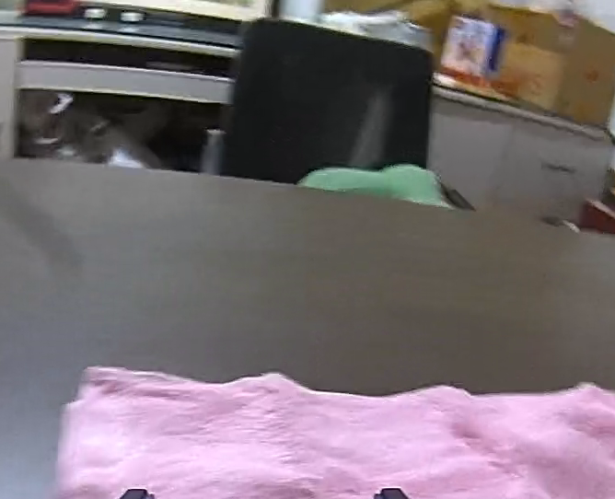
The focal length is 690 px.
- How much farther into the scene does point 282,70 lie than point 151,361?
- around 3.7 feet
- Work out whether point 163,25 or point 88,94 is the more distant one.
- point 163,25
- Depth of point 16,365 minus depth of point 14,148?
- around -4.0 feet
